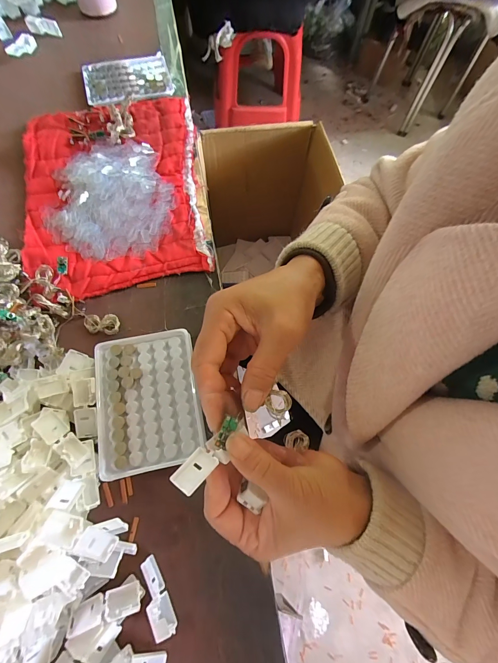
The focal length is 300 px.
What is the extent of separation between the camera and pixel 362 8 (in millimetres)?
1551

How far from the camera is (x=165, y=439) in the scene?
11.23 inches

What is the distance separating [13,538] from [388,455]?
29.0 centimetres

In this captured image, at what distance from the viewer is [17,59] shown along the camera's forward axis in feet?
1.61

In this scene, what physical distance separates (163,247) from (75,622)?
360 mm

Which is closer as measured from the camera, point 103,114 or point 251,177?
point 103,114

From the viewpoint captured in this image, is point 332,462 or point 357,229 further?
point 357,229

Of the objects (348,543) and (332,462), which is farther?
(332,462)

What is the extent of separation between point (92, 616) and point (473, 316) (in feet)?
1.13

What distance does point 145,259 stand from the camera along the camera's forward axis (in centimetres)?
36.5

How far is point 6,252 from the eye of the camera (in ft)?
1.19

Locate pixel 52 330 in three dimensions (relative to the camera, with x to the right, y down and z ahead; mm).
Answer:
(-202, -2, 312)

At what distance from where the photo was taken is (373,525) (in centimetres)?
21.0

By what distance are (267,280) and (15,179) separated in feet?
1.35

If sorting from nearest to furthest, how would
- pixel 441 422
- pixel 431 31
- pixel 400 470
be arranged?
pixel 441 422
pixel 400 470
pixel 431 31

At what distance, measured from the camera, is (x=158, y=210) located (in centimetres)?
39.0

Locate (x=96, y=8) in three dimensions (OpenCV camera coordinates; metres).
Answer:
(-0.277, -0.589, 0.553)

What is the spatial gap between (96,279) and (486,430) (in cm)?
38.1

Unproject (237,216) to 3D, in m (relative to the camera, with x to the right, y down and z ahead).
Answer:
(-0.040, -0.401, 1.058)

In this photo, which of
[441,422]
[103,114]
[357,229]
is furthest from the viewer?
[103,114]

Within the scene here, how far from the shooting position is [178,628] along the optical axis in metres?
0.25

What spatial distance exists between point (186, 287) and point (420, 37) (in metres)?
2.04

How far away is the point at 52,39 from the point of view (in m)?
0.52
